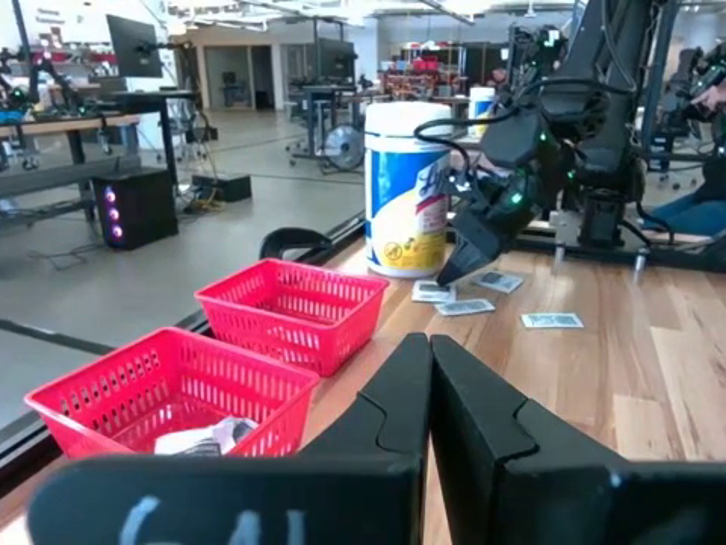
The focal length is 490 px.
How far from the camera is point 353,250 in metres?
0.74

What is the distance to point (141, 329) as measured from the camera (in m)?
2.34

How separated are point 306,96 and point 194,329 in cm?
474.4

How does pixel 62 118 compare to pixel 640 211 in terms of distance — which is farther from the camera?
pixel 62 118

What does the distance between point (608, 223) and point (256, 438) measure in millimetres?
593

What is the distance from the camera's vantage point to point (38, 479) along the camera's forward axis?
1.094 feet

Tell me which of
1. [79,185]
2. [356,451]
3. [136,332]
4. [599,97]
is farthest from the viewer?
[79,185]

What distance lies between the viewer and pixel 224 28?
5053mm

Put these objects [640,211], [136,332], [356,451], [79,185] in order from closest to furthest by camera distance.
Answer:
[356,451] → [640,211] → [136,332] → [79,185]

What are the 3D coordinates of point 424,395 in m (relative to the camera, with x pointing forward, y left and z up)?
(0.075, -0.010, -0.019)

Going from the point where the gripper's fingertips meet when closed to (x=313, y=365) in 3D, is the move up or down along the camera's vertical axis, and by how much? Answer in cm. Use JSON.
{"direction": "down", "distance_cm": 6.2}

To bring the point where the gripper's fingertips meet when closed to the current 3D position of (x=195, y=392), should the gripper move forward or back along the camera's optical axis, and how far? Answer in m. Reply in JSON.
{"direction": "forward", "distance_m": 0.283}

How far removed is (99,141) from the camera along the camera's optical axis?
3.75m

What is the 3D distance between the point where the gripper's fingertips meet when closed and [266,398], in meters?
0.27

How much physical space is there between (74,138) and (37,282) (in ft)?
3.94

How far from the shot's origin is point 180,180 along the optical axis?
416.6 centimetres

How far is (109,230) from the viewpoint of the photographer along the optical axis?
336.1 centimetres

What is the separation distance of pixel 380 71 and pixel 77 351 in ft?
12.13

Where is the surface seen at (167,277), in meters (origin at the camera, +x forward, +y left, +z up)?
(2.908, 1.132, -0.033)

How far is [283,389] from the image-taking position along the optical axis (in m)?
0.34

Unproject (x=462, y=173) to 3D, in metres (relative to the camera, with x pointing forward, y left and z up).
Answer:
(0.574, -0.118, 0.117)

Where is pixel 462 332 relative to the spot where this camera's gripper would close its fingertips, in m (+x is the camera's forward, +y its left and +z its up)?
(0.395, -0.087, -0.042)

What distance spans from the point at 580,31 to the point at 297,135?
4.99 meters

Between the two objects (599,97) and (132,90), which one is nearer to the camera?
(599,97)

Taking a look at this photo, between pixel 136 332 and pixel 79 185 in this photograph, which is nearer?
pixel 136 332

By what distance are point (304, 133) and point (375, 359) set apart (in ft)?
16.77

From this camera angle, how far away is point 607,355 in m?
0.45
